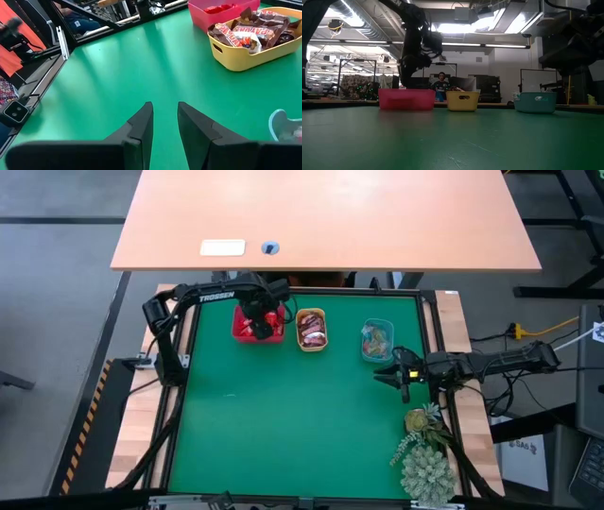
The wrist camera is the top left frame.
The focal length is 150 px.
the yellow plastic tray at (x=236, y=59) offset from gripper (L/R) ... 5.4 inches right
the yellow plastic tray at (x=236, y=59) distance along gripper axis ... 6.5 inches
